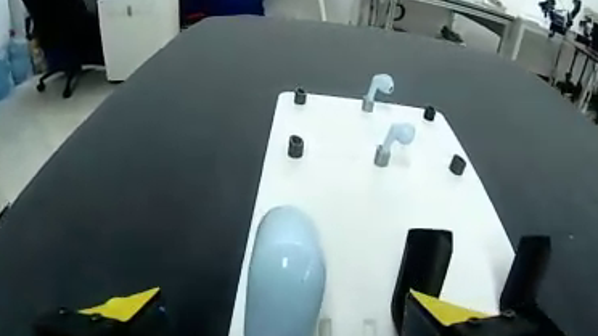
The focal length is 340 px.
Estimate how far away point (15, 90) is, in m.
2.070
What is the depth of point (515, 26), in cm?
215.3
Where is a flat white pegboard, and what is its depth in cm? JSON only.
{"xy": [349, 184], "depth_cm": 21.2}
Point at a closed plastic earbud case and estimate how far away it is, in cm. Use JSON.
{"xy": [285, 283], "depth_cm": 9.2}
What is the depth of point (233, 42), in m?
0.459
